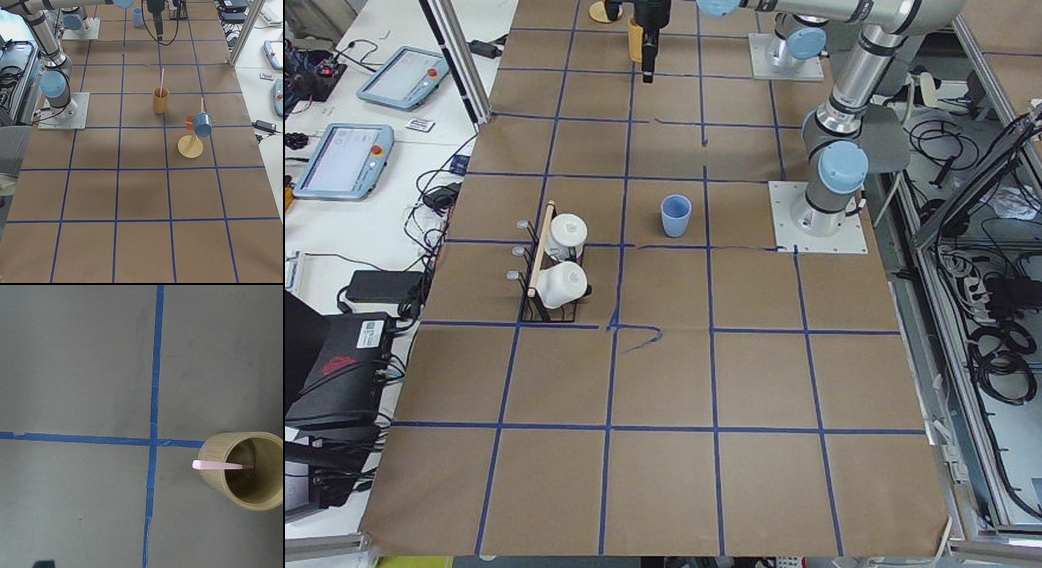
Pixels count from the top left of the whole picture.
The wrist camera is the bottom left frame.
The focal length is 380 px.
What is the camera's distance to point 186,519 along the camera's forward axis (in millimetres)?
518

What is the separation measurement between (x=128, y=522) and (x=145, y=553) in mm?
48

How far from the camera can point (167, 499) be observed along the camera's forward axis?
0.517 m

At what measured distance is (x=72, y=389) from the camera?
515mm

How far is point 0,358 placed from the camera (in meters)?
0.513

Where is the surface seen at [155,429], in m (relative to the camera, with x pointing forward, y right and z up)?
(0.518, 0.019, -0.005)

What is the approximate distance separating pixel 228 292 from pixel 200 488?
0.274 meters

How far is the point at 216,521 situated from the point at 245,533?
4.3cm

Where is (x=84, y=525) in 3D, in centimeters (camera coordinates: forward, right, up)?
(51.3, -7.7, -13.5)

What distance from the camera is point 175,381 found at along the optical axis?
52.0 cm

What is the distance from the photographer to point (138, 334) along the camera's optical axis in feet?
1.704

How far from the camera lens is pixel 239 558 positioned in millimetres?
519

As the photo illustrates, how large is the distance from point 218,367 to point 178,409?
0.263 ft

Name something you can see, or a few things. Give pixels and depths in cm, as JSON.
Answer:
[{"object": "holder", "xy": [269, 477], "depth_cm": 45.4}]

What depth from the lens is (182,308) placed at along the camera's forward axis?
52.2cm
